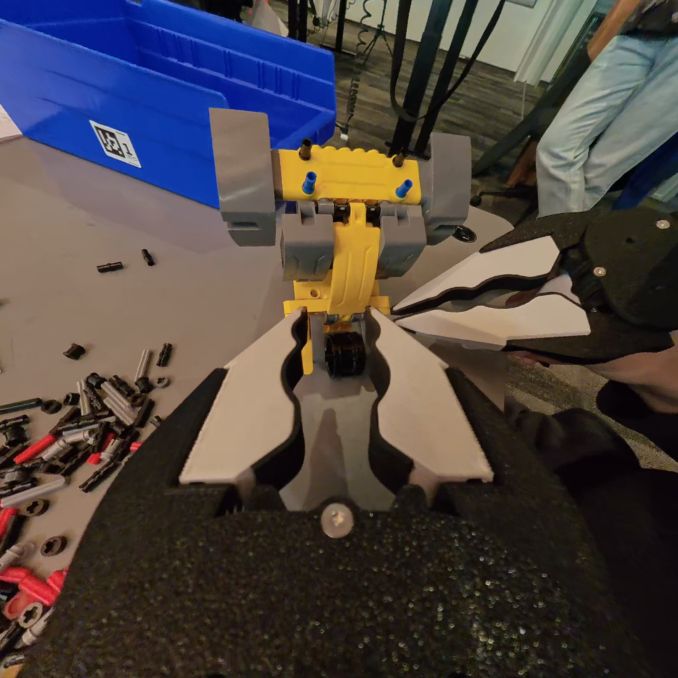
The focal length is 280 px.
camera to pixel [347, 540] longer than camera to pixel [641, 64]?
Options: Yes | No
No
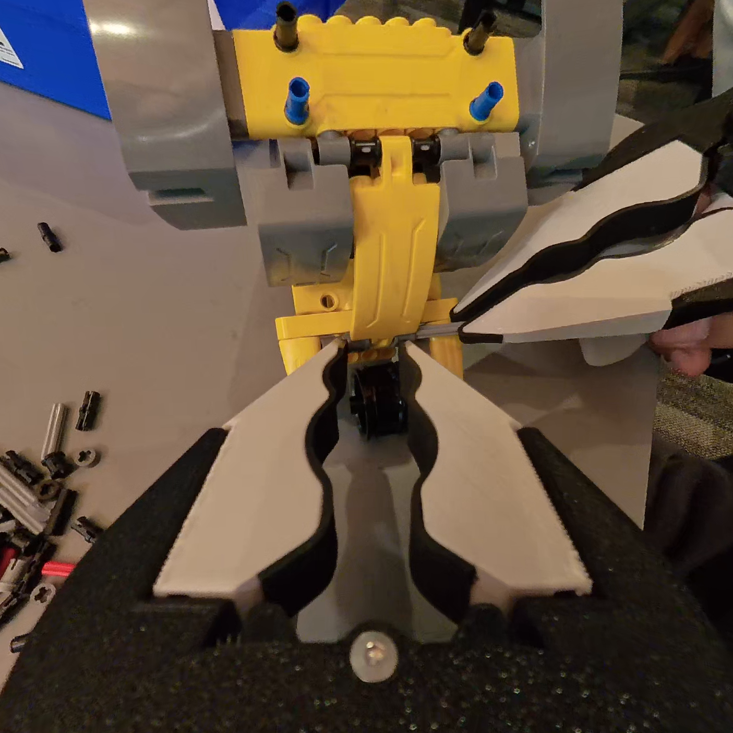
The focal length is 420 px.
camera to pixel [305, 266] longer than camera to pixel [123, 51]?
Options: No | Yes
Yes
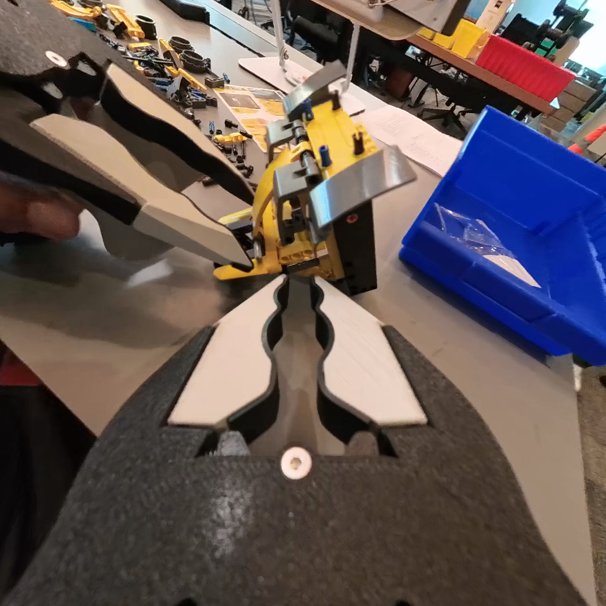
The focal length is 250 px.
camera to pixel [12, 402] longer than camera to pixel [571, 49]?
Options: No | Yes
No
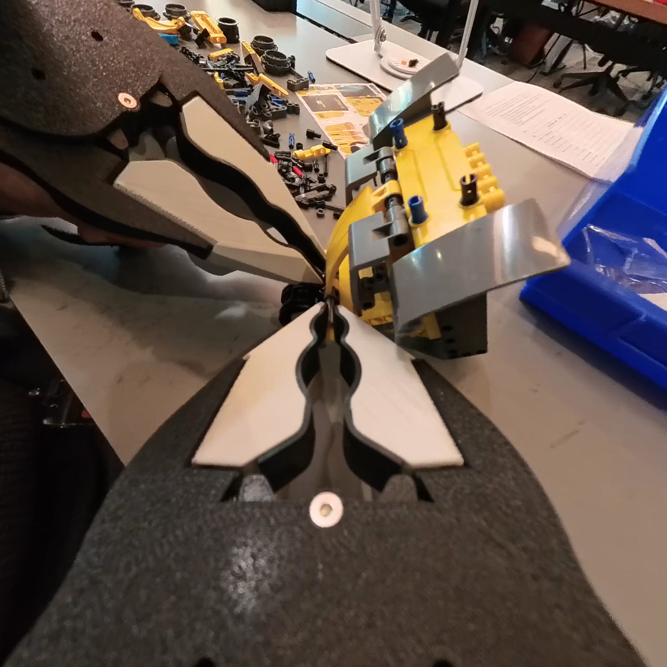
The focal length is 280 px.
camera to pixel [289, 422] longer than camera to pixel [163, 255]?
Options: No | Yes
No
